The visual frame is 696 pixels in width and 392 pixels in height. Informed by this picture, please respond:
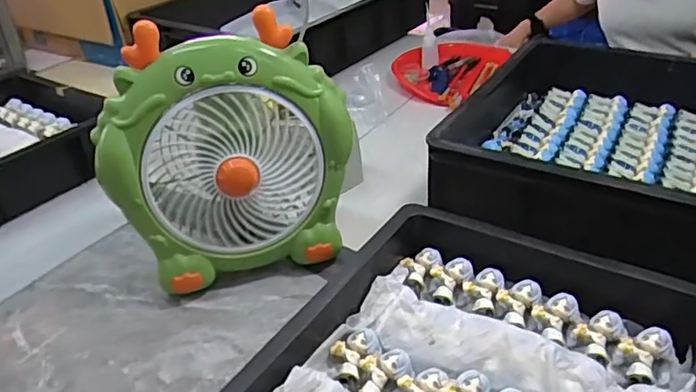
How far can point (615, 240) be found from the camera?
0.597m

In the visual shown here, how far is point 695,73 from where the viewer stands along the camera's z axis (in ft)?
2.570

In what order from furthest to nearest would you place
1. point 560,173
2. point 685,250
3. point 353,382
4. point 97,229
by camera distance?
point 97,229
point 560,173
point 685,250
point 353,382

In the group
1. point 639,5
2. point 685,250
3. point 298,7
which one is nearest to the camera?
point 685,250

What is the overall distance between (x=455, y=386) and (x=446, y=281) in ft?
0.444

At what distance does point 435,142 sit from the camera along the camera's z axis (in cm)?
66.6

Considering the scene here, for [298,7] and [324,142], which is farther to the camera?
[298,7]

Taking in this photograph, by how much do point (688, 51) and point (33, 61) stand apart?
1.421 metres

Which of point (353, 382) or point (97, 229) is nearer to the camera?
point (353, 382)

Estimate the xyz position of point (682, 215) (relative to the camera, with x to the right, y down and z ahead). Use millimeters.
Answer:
(316, 18, 535)

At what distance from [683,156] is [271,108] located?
51.7cm

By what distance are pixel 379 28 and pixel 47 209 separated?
75.9 centimetres

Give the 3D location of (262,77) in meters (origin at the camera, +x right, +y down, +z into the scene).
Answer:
(-0.084, -0.116, 0.572)

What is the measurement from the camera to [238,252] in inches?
25.01

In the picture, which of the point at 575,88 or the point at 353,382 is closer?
the point at 353,382

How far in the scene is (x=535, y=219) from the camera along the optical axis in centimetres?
64.8

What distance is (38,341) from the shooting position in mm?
596

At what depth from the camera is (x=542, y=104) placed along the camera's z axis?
0.867 meters

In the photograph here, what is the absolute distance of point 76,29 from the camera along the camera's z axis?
4.077 feet

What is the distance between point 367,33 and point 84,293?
0.797m

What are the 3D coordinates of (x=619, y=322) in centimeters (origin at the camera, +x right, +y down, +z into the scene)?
(23.9, 11.1, 49.9)

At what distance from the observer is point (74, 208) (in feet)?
2.555

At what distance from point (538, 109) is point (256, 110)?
1.520ft
